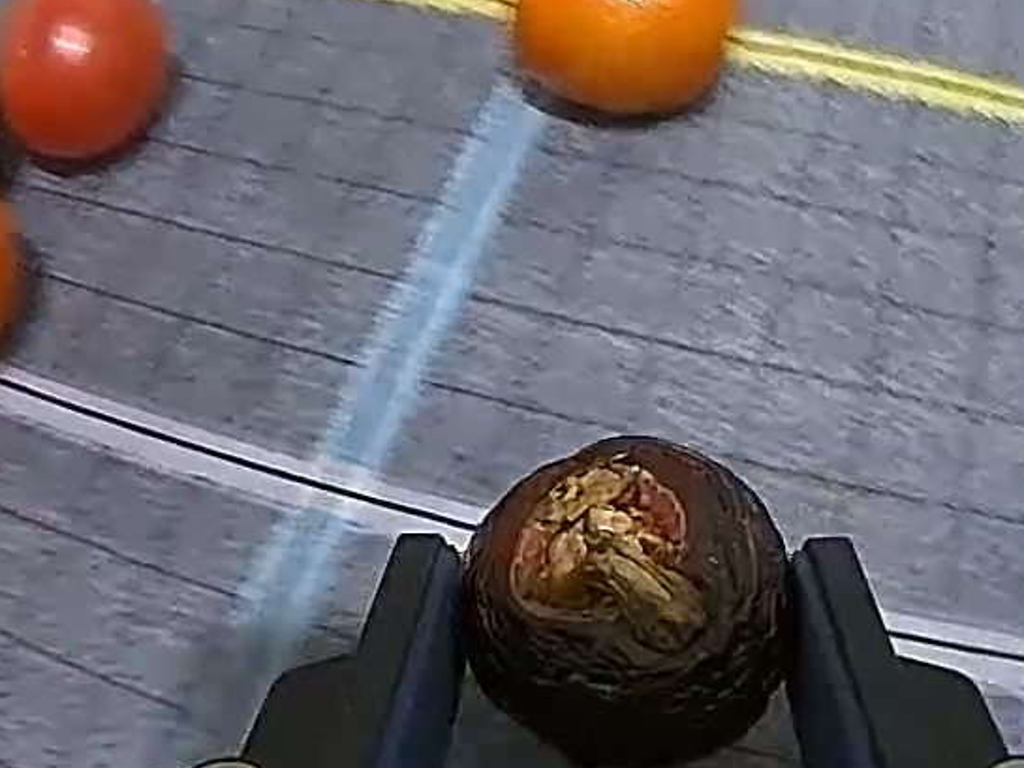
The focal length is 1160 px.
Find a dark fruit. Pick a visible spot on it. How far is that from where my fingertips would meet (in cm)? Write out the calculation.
Where the fingertips would meet: at (628, 592), depth ≈ 12.9 cm
Dark fruit: at (622, 590), depth ≈ 10.5 cm
Ahead = object depth − fingertip depth = 10.5 − 12.9 = -2.4 cm
Right of the fingertips ≈ -0.1 cm
Down from the fingertips ≈ -0.7 cm
Distance = √(ahead² + right² + down²) = √((-2.4)² + (-0.1)² + (-0.7)²) = 2.5 cm
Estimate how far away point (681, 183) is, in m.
0.193
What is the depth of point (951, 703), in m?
0.088
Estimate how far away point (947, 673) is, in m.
0.091
